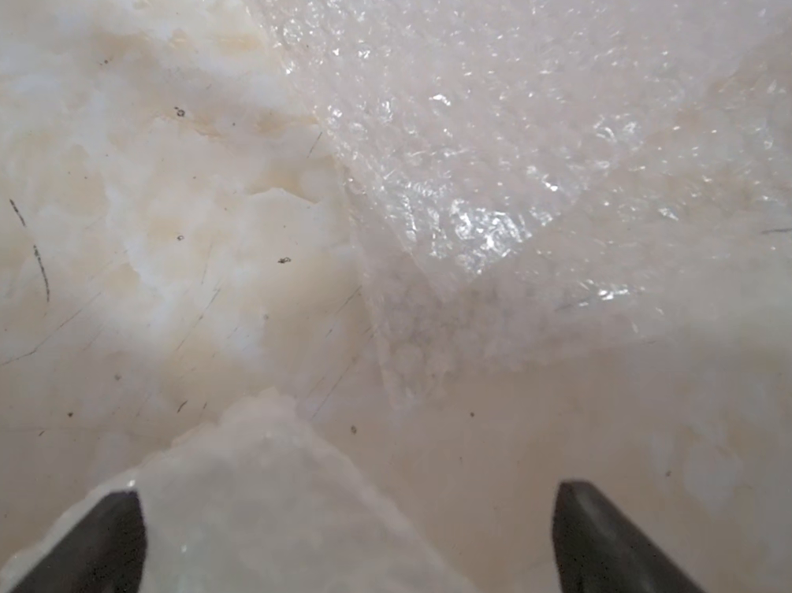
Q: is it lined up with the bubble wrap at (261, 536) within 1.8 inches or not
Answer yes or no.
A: no
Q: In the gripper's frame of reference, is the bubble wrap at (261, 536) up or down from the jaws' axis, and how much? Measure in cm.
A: The up/down move of the end effector in its own frame that lines it up with the bubble wrap at (261, 536) is 6 centimeters down.
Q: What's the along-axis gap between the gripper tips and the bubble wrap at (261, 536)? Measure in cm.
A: In the gripper's forward direction, the gap from the tips to the bubble wrap at (261, 536) measures 4 centimeters.
